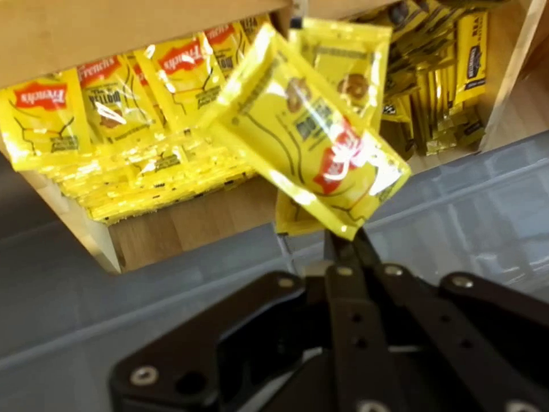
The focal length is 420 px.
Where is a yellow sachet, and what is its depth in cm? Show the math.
Position in the image: (39, 106)
Edge pixels: (32, 80), (55, 165)
Apparent size = √((55 − 32)² + (165 − 80)²) = 88 px
Real size ≈ 4.1 cm
Distance = focal length × real size ÷ apparent size = 420 × 4.1 ÷ 88 = 19.6 cm
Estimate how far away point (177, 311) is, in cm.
38.3
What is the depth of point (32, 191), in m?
0.393
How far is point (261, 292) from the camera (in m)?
0.114
